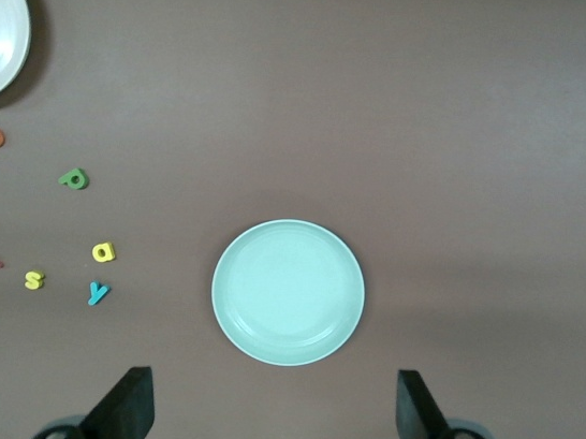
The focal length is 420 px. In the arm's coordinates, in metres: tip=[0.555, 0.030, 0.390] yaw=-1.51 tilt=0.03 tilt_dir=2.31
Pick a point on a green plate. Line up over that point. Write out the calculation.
Green plate: at (288, 279)
Where the gripper would land: (301, 234)
Offset right in the image ≈ -0.019 m
Offset up in the image ≈ -0.061 m
Image right, in the arm's axes = (cos(yaw), sin(yaw)) = (cos(-1.51), sin(-1.51)) = (0.061, -0.998)
Image up, in the arm's axes = (-sin(yaw), cos(yaw)) = (0.998, 0.061)
Move = offset right · image right + offset up · image up = -0.019 · (0.061, -0.998) + (-0.061) · (0.998, 0.061) = (-0.062, 0.015) m
Target = tip + move = (0.555, 0.030) + (-0.062, 0.015) = (0.493, 0.045) m
Distance to move = √((-0.062)² + 0.015²) = 0.064 m
Lined up to begin with (within 0.02 m)? 0.064 ≥ 0.02, so no
